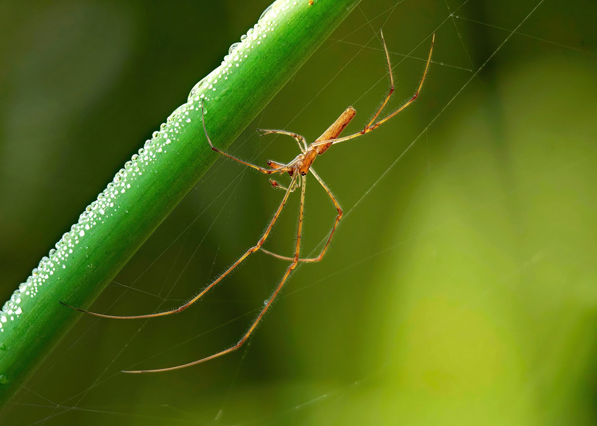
(1) Which one is deeper in the image, the surface at (299, 2) or the long-jawed orb weaver spider located at (297, 180)?
Solution: long-jawed orb weaver spider located at (297, 180)
(2) Could you work out the distance between the long-jawed orb weaver spider located at (297, 180) and the surface at (299, 2), in inches?
Solution: 1.0
(3) The surface at (577, 218) is how far from the camera, in inches?
Solution: 1.6
(4) Give me the range from the camera to the surface at (236, 298). Use inches.
Solution: 1.5
(5) Camera-to-surface at (462, 8) range, in inches?
Solution: 1.5
